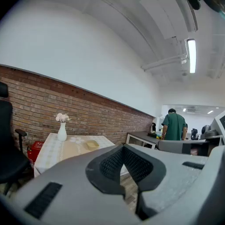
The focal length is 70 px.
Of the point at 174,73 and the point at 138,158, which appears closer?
the point at 138,158

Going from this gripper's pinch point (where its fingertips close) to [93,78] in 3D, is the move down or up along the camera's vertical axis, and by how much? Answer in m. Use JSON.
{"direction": "up", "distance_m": 0.583}

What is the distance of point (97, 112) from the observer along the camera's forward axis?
1239mm

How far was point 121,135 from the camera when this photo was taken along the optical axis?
5.419ft

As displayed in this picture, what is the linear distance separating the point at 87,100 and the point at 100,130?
2.065 feet

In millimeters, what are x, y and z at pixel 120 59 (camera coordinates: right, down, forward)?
(139, -1168, 1240)

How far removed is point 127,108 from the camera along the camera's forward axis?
5.570 ft

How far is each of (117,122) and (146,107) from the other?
125.3 cm

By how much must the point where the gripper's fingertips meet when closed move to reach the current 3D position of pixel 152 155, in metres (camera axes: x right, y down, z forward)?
(0.024, 0.001, -0.045)

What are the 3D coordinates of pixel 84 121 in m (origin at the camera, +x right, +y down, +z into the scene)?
(-0.479, 0.146, 1.111)

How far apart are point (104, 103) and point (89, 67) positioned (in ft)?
2.25

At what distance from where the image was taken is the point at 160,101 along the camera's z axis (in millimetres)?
2755

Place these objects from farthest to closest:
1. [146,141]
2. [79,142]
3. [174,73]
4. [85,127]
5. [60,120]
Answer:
1. [174,73]
2. [146,141]
3. [85,127]
4. [79,142]
5. [60,120]

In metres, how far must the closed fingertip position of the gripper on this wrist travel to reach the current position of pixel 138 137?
1.60

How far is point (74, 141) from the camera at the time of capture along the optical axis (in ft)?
2.37

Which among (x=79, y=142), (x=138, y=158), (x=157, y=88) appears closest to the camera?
(x=138, y=158)

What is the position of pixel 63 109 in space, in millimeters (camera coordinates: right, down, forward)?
(-743, -42, 910)

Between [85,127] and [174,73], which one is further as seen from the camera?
[174,73]

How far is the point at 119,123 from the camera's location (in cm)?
158.1

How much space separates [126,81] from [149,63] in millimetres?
1443

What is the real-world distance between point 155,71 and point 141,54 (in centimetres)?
93.0

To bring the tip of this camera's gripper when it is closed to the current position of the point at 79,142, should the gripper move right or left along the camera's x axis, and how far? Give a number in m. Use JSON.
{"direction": "left", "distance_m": 0.417}

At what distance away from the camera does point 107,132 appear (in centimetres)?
140.0

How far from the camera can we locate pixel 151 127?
282.3 centimetres

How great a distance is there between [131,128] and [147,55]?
236.3cm

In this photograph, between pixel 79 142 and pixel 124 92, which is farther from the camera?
pixel 124 92

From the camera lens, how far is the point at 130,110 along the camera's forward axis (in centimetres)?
176.0
